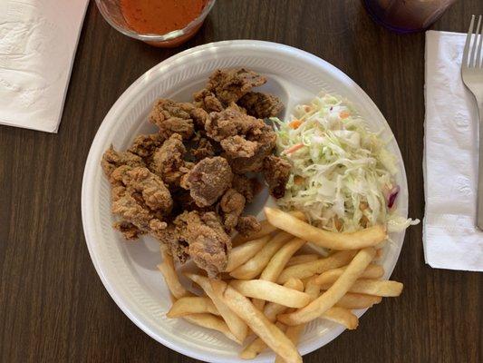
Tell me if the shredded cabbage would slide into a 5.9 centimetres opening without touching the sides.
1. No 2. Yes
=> 1
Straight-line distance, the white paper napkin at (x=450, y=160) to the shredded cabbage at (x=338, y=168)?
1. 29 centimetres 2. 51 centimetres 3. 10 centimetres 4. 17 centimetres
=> 3
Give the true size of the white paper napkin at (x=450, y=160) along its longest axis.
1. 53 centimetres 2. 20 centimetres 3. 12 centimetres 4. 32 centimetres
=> 2
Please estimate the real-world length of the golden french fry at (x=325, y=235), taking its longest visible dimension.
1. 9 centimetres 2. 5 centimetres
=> 1
